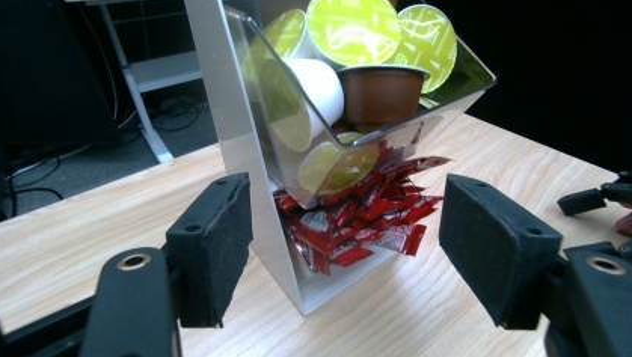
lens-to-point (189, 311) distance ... 0.075 meters
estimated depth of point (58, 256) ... 0.351 meters
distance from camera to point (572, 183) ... 0.435 meters
